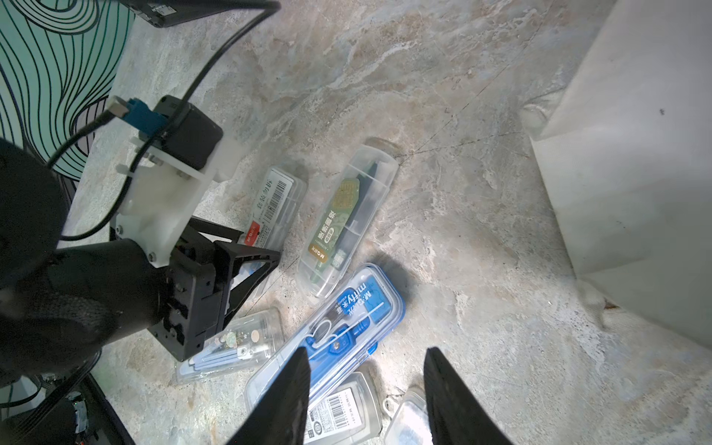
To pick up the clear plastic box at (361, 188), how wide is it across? I'd say 4.4cm.
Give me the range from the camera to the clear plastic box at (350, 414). It's about 19.1cm away.
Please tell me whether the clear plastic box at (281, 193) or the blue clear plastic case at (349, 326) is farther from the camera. The clear plastic box sits farther back.
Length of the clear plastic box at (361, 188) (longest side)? Roughly 14.0cm at its longest.
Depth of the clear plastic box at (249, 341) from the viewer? It's roughly 24.7cm from the lens.
